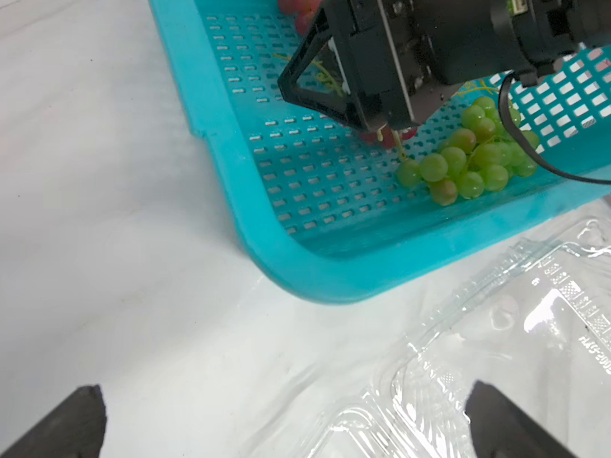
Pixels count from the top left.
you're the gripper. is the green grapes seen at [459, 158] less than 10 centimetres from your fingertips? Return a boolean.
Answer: false
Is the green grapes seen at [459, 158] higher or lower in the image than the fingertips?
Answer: higher
